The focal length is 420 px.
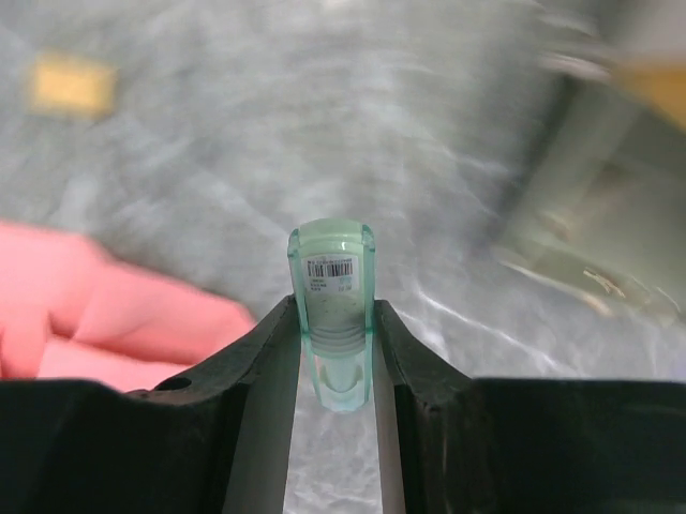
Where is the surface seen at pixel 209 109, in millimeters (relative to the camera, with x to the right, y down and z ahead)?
(-78, -79, 229)

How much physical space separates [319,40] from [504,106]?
119 mm

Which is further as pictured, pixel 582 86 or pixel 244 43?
pixel 582 86

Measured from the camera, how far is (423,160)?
265 millimetres

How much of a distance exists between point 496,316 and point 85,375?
29.3 cm

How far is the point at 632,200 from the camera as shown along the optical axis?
308mm

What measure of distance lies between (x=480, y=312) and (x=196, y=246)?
0.217m

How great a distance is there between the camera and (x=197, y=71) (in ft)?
0.721

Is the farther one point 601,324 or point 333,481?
point 333,481

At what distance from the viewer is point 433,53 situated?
0.236 m

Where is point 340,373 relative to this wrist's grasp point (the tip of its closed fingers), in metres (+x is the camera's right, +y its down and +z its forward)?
(0.001, 0.026, 0.009)

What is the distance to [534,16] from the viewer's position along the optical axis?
237 mm

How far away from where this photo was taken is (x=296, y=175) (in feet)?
0.837

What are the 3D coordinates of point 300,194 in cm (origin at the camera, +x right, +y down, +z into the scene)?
(-3.1, -3.7, 26.1)

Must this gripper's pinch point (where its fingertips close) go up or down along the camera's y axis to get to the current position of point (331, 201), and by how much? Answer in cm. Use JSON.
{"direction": "up", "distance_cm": 5.2}

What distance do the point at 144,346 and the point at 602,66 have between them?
0.343 metres

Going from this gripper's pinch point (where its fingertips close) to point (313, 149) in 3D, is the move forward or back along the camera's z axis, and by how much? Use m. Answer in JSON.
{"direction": "forward", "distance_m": 0.100}

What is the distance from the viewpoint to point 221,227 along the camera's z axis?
0.859 ft

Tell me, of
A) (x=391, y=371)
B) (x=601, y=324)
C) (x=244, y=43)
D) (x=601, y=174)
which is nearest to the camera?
(x=391, y=371)

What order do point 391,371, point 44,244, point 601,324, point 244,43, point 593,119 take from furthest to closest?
1. point 601,324
2. point 593,119
3. point 44,244
4. point 244,43
5. point 391,371

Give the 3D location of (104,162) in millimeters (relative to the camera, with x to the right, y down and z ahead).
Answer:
(-137, -51, 232)

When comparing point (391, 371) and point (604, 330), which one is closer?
point (391, 371)

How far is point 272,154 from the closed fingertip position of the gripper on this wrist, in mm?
131

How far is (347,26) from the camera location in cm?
22.3

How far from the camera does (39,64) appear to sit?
0.205 m

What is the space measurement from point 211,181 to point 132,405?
0.223 m

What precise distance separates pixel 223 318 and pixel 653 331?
0.377m
